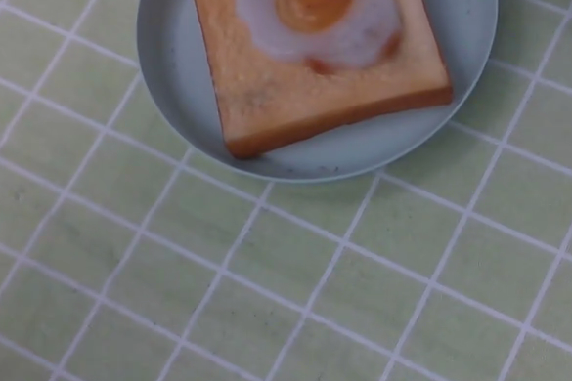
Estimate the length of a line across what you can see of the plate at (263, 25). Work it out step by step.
Real size ≈ 18.6 cm
Opposite edges: (137, 25), (495, 25)
Size in pixels = 495 − 137 = 358 px
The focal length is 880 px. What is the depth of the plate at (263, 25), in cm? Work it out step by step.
Distance from the camera = focal length × real size ÷ size in pixels = 880 × 18.6 ÷ 358 = 45.7 cm
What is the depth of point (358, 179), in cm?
44.3
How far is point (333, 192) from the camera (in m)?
0.44
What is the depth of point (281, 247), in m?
0.44
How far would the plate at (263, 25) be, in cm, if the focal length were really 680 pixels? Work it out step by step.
Distance from the camera = focal length × real size ÷ size in pixels = 680 × 18.6 ÷ 358 = 35.3 cm
